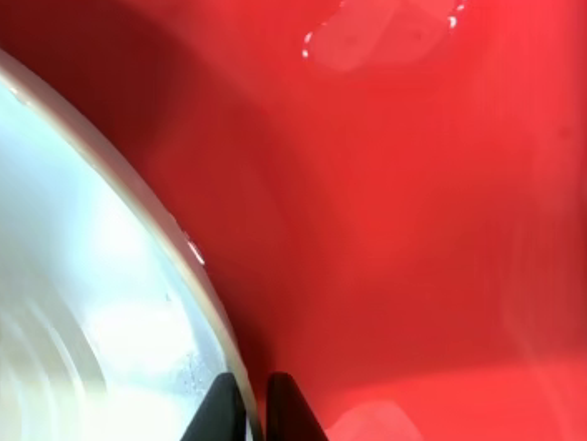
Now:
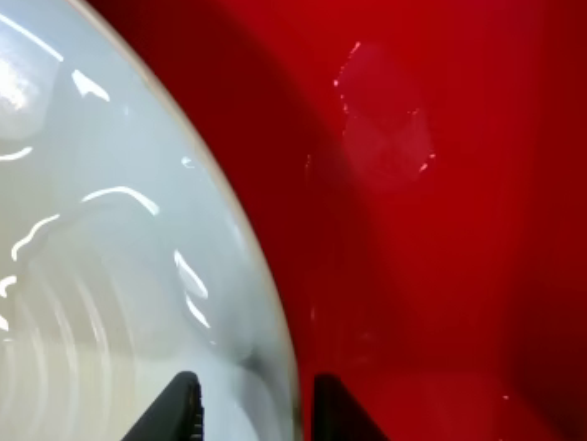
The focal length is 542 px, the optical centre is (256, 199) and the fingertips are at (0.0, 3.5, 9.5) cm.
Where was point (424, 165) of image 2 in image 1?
[453, 20]
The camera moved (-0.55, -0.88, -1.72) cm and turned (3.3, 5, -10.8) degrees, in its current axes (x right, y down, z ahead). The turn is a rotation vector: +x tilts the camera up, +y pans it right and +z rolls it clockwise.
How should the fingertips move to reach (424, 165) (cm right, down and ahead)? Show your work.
In image 1: (453, 20)
Lens distortion: small
Corrected for the turn = (453, 20) rotated by (-3.3, -5, 10.8) degrees = (424, 92)
Disparity in y = 92 - 165 = -73 px
Pixels from centre = 92 - 199 = -107 px
Depth = (focal length * move down - pixels from centre * move ahead) / disparity = (542 * (-0.88) - (-107) * (-1.72)) / (-73) = (-476.96 - 184.04) / (-73) = -661 / (-73) = 9.1 cm
Right of the camera = (x - centre x) * depth / focal length = (424 - 256) * 9.1 / 542 = 2.8 cm
Down from the camera = (y - centre y) * depth / focal length = (165 - 199) * 9.1 / 542 = -0.6 cm
Offset = (right, down, depth) - fingertips = (2.8, -0.6, 9.1) - (0.0, 3.5, 9.5) = (2.8, -4.1, -0.4) cm
Would the fingertips close on that exact spot? no
